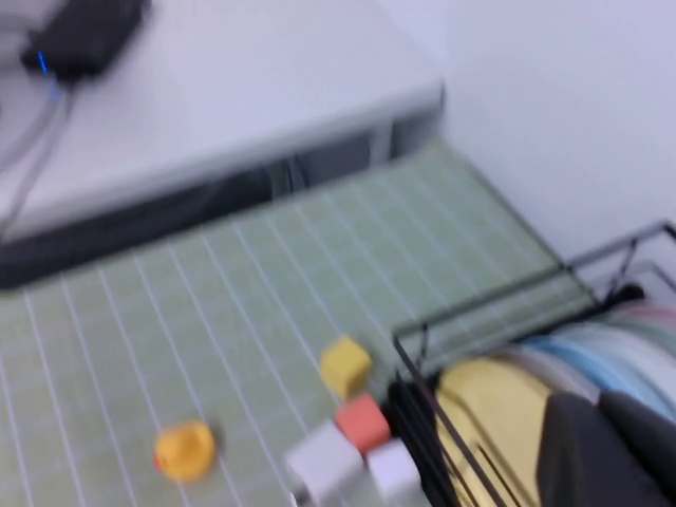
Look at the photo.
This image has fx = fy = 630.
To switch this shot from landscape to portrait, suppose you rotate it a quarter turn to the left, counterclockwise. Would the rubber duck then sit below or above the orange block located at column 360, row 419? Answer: Below
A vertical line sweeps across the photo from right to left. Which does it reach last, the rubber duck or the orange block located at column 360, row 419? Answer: The rubber duck
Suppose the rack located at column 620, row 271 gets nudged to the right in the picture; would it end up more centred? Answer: No
